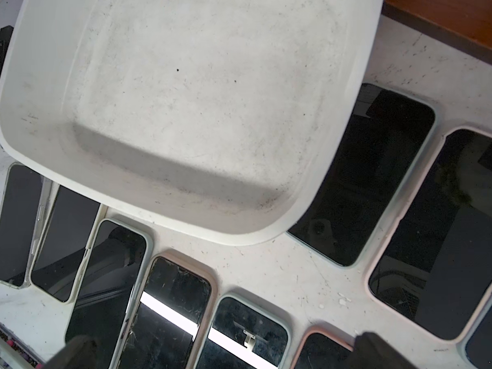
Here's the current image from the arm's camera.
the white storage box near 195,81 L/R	Left.
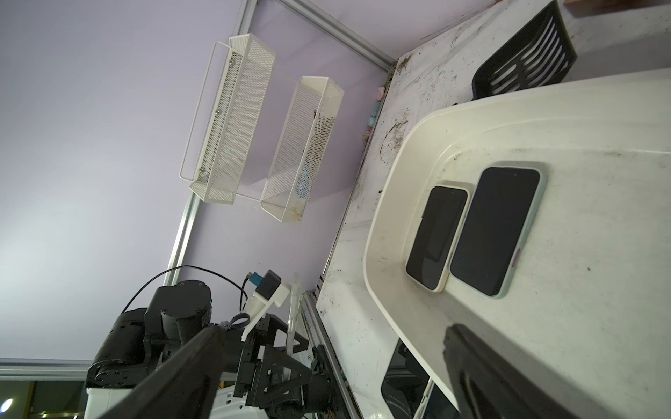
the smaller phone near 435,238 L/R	Right.
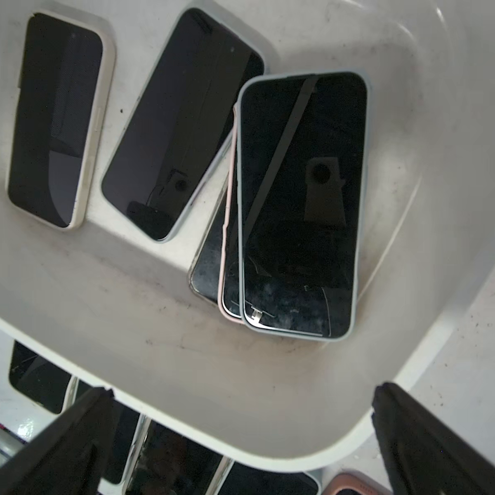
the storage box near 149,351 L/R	Left.
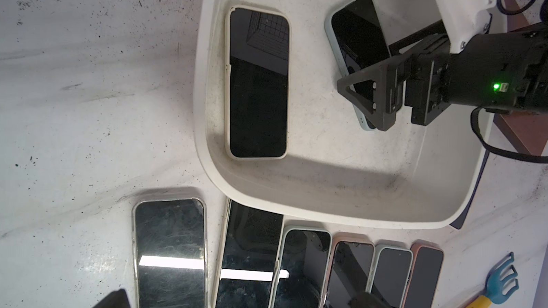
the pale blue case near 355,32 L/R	Right.
